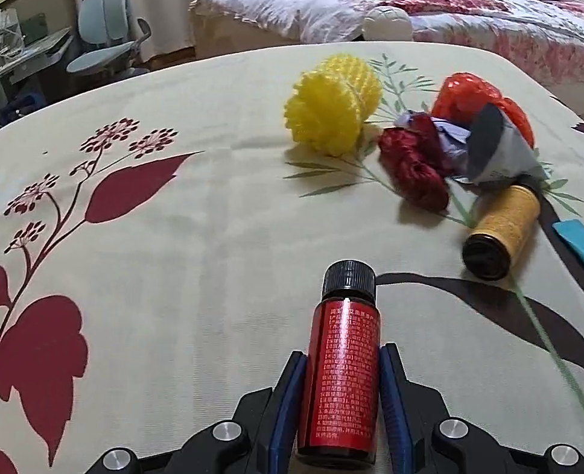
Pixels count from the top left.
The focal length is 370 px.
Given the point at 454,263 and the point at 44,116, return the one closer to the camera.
Of the point at 454,263 and the point at 44,116, the shallower in depth is the point at 454,263.
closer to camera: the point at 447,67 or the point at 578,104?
In the comparison between the point at 447,67 and the point at 578,104, the closer to the camera is the point at 447,67.
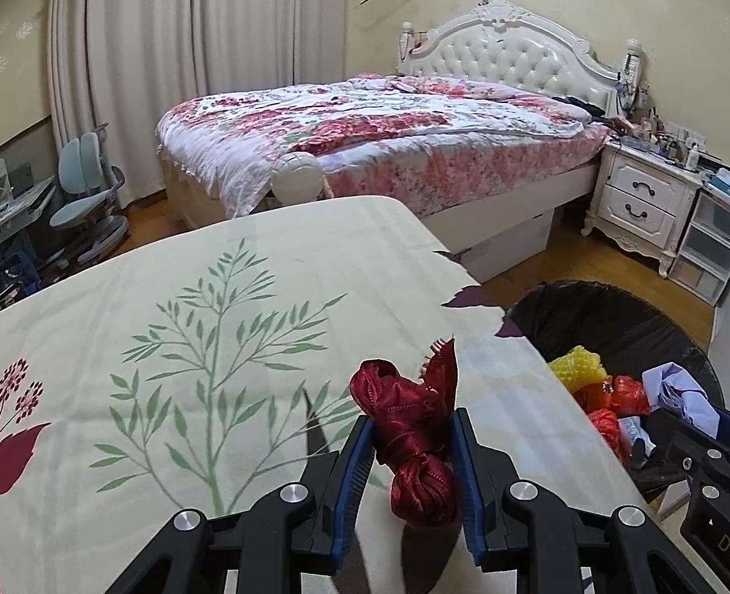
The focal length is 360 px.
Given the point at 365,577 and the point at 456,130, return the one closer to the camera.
Of the point at 365,577 and the point at 456,130, the shallower in depth is the point at 365,577.
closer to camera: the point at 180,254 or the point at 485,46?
In the comparison between the point at 180,254 and the point at 485,46, the closer to the camera is the point at 180,254.
